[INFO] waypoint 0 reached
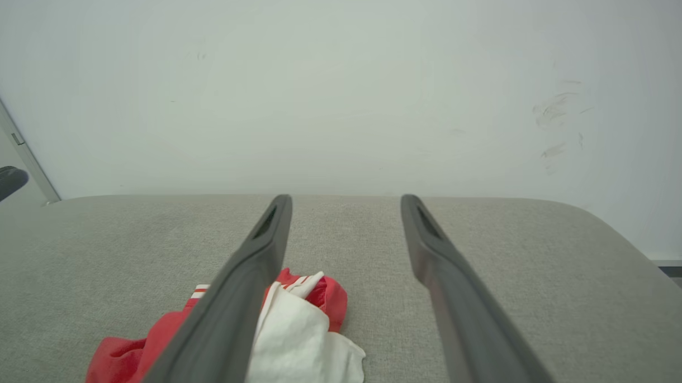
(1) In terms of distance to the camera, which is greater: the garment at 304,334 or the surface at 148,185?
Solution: surface at 148,185
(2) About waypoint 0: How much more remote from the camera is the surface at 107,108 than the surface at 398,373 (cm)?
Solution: 44
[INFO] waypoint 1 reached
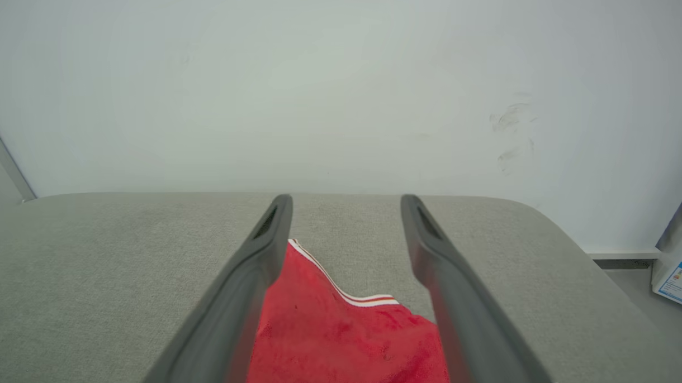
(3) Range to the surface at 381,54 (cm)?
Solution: 57
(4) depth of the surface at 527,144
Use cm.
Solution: 64
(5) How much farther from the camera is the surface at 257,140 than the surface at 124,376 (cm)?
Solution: 44
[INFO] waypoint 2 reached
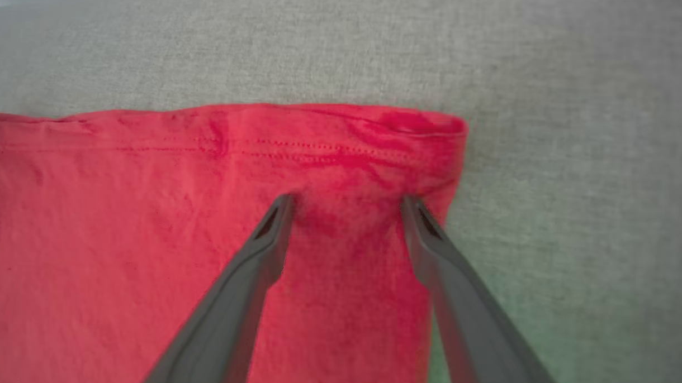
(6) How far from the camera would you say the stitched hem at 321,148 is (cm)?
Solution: 11
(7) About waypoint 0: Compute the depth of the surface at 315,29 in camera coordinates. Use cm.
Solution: 53
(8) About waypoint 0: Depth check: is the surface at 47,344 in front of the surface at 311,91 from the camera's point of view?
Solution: Yep.
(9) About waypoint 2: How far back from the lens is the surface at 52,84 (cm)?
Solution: 15
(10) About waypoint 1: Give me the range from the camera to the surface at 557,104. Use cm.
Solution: 59
